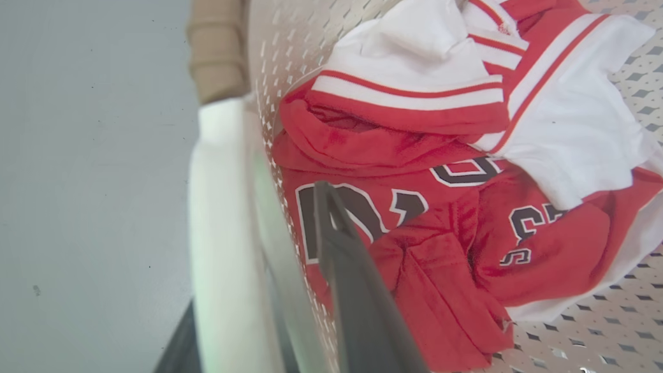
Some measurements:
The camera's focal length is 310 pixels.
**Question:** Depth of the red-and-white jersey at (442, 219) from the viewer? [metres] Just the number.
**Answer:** 0.229

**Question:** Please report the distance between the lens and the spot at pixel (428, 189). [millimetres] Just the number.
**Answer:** 227

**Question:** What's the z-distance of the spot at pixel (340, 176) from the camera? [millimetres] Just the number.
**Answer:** 226

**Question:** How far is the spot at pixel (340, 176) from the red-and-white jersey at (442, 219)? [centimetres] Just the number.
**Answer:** 7.7

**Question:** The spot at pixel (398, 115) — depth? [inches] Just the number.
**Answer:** 8.7

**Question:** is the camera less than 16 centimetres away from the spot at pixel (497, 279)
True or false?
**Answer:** false

